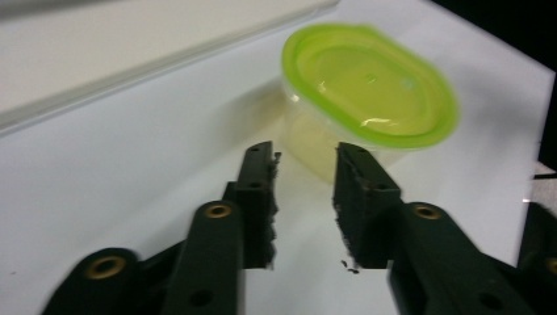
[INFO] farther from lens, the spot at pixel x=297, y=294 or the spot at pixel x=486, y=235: The spot at pixel x=486, y=235.
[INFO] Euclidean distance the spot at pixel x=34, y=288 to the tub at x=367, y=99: 18 centimetres.
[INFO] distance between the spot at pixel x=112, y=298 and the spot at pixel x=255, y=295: 10 centimetres.
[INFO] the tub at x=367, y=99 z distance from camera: 16 centimetres.
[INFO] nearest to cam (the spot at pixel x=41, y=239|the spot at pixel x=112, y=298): The spot at pixel x=112, y=298.
